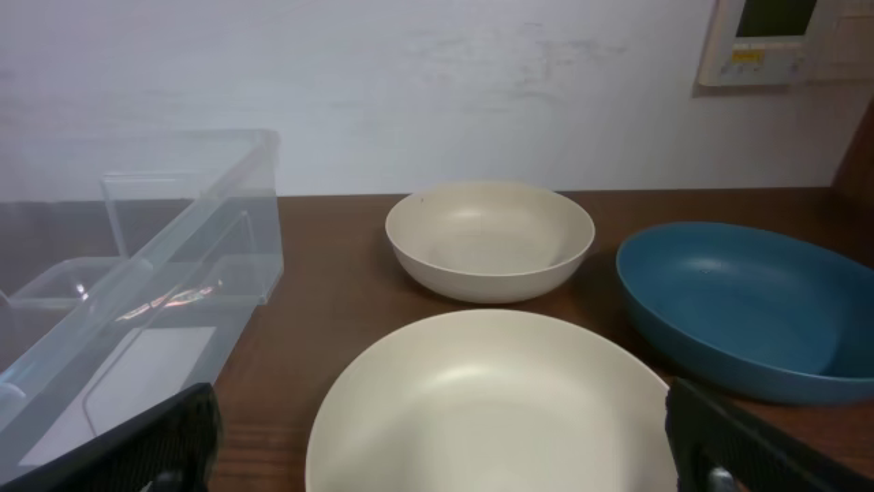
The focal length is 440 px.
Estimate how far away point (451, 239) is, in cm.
49.7
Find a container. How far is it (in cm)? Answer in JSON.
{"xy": [153, 219], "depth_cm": 44.4}
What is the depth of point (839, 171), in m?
0.601
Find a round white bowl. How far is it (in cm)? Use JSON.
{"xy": [489, 239], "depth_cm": 49.7}
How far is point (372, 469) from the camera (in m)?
0.253
